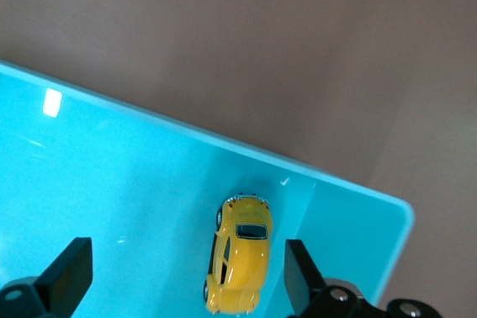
how do i move the hand so it points straight at the car at 235,282, left/right and up/down
(A) right 28 mm / down 61 mm
(B) left 28 mm / up 61 mm
(C) right 28 mm / up 61 mm
(D) left 28 mm / down 61 mm
-> A
Would moving the gripper 30 mm in its pointing direction leave it still before the car at 235,282?
(A) No
(B) Yes
-> B
